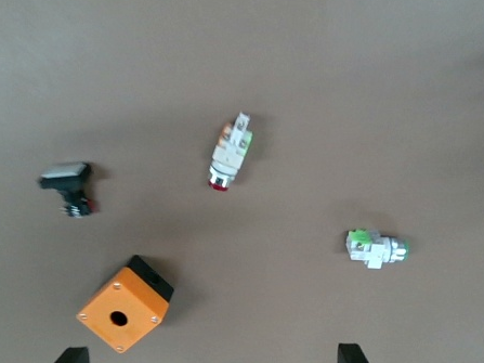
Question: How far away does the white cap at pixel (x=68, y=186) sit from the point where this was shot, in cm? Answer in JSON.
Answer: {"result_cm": 46.6}

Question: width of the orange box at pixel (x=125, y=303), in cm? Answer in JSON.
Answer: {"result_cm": 9.9}

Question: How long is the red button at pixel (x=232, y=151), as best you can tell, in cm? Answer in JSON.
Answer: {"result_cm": 8.6}

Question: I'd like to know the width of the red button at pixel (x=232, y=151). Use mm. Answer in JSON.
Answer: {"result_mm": 32}

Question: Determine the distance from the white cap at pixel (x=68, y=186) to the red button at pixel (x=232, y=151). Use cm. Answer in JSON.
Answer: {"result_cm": 19.0}

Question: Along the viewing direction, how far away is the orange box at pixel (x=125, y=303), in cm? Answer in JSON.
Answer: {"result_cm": 47.8}

